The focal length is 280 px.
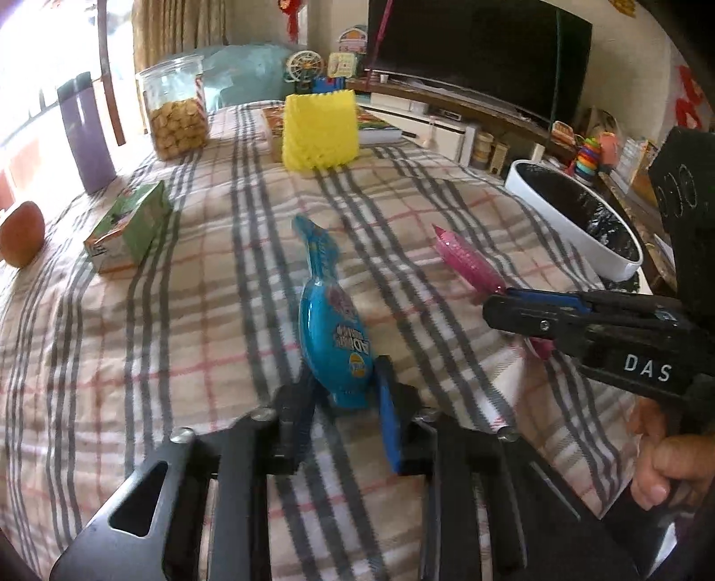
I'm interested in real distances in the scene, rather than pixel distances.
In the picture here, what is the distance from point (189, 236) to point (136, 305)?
0.068 m

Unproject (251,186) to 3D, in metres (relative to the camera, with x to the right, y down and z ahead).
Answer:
(-0.083, -0.096, 0.224)

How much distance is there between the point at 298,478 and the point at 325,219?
163 mm

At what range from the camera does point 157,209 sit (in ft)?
0.613

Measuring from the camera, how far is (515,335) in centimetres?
13.4

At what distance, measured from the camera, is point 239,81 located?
48.26 inches

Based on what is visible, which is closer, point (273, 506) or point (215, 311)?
point (273, 506)

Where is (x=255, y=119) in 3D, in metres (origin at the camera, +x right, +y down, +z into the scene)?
(-0.159, -0.314, 0.407)

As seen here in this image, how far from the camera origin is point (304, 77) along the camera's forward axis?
1381mm

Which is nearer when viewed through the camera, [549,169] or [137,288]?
[137,288]

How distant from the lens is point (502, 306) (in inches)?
4.84

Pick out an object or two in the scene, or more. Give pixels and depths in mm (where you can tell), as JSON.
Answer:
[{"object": "black liner", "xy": [576, 219], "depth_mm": 289}, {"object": "cookie jar", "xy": [177, 114], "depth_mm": 264}, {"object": "green carton", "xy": [130, 228], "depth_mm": 148}, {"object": "blue bowling-pin-shaped wrapper", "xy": [328, 320], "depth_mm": 106}, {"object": "purple tumbler", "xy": [85, 138]}, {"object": "orange fruit", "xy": [22, 235]}]

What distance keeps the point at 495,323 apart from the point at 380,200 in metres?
0.132

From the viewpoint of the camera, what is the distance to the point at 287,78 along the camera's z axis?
1379 millimetres

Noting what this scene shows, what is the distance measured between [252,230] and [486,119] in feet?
4.406

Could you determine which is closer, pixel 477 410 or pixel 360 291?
pixel 477 410

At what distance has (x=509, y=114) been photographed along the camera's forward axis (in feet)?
3.181

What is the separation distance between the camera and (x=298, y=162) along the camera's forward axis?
0.225 meters
